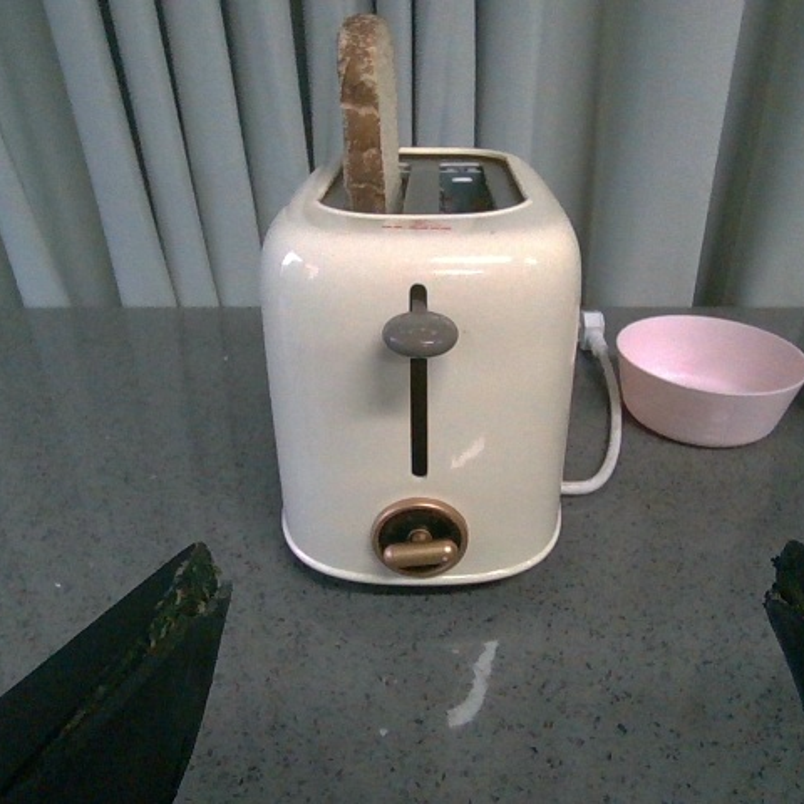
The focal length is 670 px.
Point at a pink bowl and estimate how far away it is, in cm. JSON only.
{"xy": [684, 364], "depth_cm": 48.4}
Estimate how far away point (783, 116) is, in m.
0.536
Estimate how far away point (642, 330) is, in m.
0.469
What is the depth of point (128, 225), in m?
0.582
